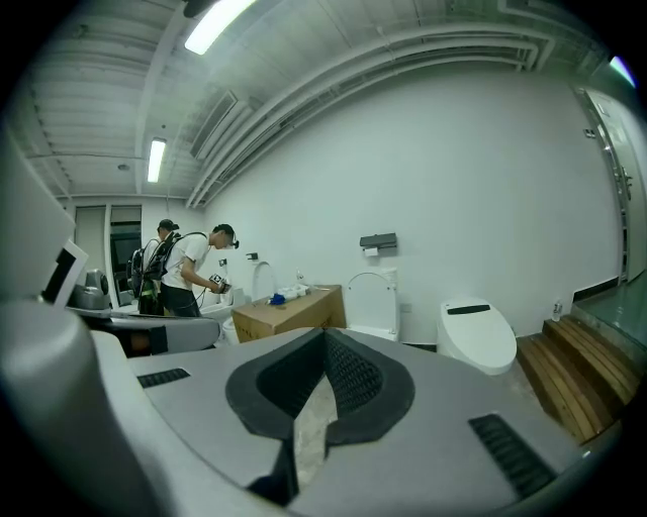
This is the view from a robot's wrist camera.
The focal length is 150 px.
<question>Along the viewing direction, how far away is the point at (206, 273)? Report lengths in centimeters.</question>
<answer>329.0 cm</answer>
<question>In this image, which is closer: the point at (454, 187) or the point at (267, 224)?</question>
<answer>The point at (454, 187)</answer>
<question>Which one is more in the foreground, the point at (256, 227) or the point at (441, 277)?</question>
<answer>The point at (441, 277)</answer>
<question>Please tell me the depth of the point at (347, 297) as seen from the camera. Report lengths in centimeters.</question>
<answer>109.7 cm</answer>
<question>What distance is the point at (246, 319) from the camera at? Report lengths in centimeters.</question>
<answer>92.6 cm</answer>
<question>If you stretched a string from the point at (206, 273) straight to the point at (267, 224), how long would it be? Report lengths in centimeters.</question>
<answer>276.9 cm</answer>
